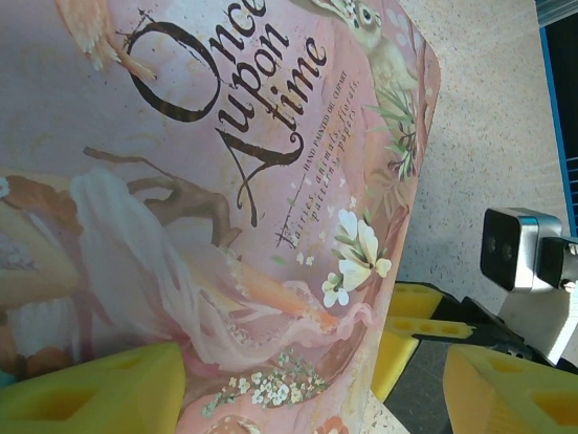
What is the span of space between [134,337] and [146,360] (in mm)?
18

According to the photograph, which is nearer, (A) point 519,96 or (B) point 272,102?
(B) point 272,102

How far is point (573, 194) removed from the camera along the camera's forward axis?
64.1 centimetres

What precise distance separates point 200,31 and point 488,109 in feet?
1.38

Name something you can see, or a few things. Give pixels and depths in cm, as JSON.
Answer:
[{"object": "illustrated tin", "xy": [202, 173], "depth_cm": 11.4}]

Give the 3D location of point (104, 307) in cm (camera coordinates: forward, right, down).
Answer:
(9.4, -4.2, 2.1)

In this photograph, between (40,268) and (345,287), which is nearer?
(40,268)

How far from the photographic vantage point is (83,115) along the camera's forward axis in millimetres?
95

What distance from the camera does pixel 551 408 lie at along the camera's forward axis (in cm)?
6.8

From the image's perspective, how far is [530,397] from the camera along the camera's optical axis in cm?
6.5

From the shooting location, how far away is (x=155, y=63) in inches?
4.25

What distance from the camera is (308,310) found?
0.13 metres

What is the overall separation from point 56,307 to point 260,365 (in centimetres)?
5.7

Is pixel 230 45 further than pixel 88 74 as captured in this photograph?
Yes

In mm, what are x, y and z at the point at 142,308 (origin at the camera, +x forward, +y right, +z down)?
(99, -35, 22)

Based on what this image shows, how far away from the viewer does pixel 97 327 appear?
0.304 ft

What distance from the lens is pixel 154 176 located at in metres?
0.10

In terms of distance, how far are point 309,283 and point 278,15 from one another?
9.1 centimetres
